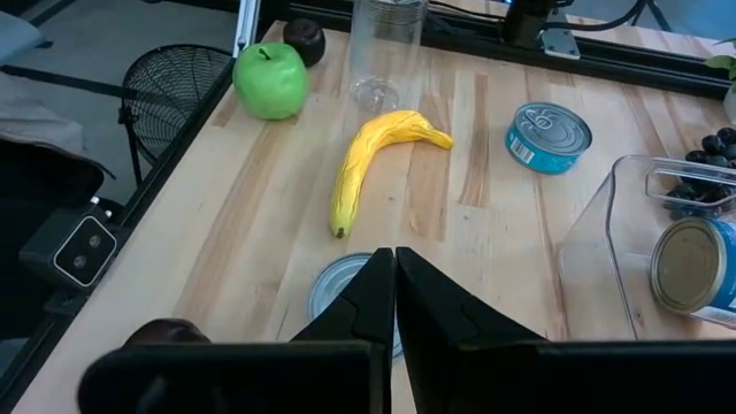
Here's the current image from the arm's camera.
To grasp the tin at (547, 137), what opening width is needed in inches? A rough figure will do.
3
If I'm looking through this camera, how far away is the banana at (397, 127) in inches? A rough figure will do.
16
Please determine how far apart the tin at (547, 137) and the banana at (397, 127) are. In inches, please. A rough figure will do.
6
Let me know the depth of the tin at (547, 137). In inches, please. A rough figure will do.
16
